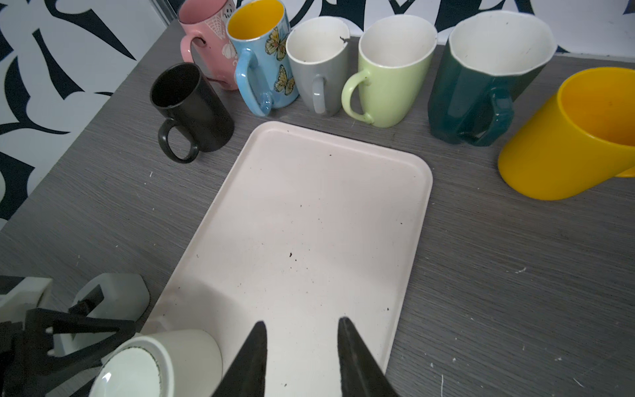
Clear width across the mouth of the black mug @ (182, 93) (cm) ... 7.4 cm
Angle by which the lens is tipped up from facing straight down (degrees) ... 26°
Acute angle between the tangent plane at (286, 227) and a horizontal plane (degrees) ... 0°
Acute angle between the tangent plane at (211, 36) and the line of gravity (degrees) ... 1°
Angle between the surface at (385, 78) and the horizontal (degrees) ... 89°
